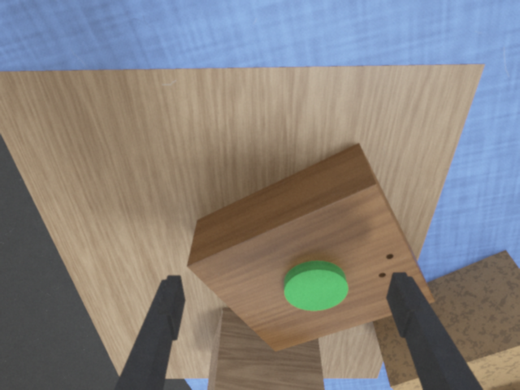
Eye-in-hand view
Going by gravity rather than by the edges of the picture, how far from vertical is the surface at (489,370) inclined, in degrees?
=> 90
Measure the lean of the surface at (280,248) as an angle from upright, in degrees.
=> 90
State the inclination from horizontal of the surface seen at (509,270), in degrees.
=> 90
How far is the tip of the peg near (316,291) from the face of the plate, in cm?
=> 0.7
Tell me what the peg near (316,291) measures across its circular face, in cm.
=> 3.6
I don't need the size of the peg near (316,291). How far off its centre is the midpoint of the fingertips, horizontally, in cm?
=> 4.5
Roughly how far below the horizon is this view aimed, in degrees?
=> 53
